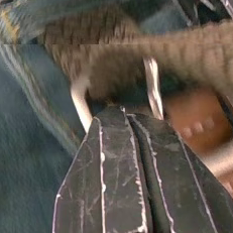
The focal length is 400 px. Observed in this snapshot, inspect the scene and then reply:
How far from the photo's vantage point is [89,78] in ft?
0.372

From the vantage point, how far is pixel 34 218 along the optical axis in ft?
0.376

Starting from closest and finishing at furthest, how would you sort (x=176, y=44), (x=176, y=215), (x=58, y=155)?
(x=176, y=215), (x=176, y=44), (x=58, y=155)

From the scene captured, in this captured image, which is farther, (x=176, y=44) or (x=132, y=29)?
(x=132, y=29)

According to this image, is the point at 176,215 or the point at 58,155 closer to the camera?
the point at 176,215

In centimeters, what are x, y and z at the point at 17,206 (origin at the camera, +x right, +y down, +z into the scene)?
(-2.9, 2.6, 11.5)

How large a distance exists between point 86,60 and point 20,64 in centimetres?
2.4

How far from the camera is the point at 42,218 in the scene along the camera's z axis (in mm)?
115

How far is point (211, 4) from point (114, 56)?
0.040m

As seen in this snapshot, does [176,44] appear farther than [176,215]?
Yes

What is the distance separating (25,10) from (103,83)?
4.3 centimetres

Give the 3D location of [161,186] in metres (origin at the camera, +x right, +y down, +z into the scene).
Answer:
(0.007, 0.012, 0.068)

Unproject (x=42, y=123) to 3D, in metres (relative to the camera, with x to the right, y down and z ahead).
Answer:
(-0.023, 0.002, 0.126)

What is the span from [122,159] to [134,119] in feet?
0.073

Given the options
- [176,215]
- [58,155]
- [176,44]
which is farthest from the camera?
[58,155]

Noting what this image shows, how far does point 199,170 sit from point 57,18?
0.256 feet

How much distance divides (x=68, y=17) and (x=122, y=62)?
0.129 ft

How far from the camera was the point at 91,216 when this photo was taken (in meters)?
0.063

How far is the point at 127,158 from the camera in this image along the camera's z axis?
2.85 inches

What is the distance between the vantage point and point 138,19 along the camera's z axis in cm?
13.5

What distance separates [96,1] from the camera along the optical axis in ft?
0.436

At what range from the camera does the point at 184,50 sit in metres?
0.081

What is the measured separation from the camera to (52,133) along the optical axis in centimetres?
12.4
